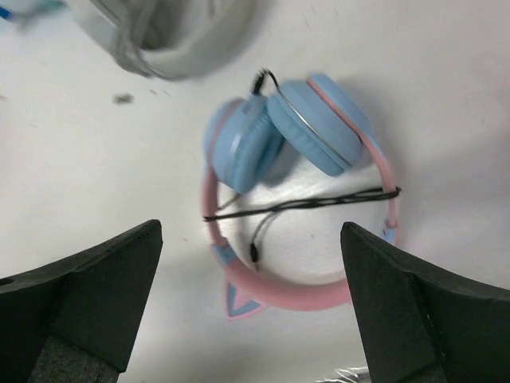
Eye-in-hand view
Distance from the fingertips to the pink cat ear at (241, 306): 18.6 cm.
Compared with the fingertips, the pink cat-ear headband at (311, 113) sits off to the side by 4.0 cm right.
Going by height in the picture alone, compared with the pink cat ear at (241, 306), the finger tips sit higher.
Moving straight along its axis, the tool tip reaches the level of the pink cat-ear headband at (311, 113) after 10.2 cm.
